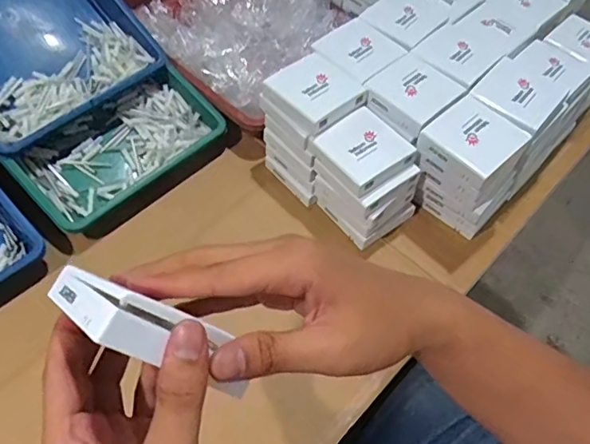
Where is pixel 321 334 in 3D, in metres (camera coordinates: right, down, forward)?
(0.013, 0.057, 0.259)

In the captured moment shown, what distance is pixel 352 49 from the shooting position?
1.990ft

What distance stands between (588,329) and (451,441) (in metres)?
1.166

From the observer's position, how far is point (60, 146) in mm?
621

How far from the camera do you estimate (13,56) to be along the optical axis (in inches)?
24.75

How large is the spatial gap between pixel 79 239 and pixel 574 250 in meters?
1.386

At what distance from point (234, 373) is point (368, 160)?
352mm

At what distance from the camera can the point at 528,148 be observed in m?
0.579

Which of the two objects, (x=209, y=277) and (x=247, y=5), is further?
(x=247, y=5)

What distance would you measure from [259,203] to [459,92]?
0.269 m

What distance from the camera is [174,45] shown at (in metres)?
0.704

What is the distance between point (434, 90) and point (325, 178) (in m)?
0.158

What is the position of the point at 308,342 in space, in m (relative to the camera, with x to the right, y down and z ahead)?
(0.007, 0.060, 0.255)

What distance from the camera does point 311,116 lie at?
1.808 feet

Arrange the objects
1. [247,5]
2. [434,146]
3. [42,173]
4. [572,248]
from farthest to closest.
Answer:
[572,248], [247,5], [42,173], [434,146]

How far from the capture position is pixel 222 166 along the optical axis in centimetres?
64.8

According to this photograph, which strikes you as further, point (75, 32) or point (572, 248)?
point (572, 248)

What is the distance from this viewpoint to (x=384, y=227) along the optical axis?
599 millimetres

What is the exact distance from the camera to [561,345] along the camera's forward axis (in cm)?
141.7

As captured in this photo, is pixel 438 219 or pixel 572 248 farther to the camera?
pixel 572 248

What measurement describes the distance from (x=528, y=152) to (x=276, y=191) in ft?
0.983

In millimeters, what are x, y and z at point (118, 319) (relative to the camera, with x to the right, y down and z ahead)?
(-75, 42, 219)

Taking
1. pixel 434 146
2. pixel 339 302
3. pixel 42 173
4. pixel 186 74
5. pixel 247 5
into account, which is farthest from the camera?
pixel 247 5
